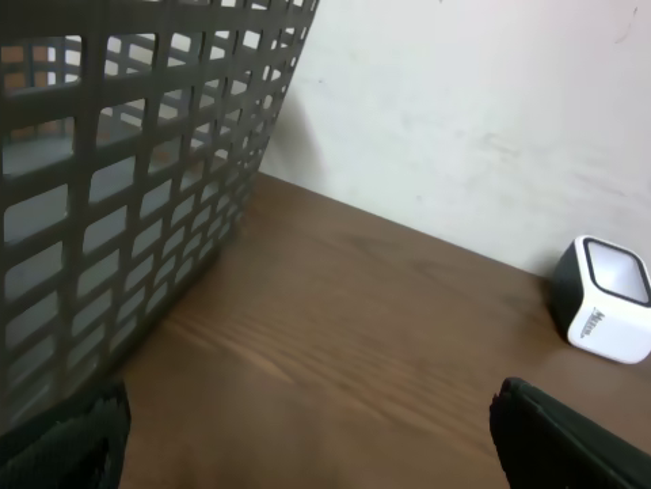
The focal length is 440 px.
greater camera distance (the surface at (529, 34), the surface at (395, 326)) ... The surface at (529, 34).
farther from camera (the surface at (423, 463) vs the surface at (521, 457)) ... The surface at (423, 463).
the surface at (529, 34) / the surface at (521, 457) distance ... 54.5 cm.
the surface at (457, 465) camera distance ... 30.8 cm.
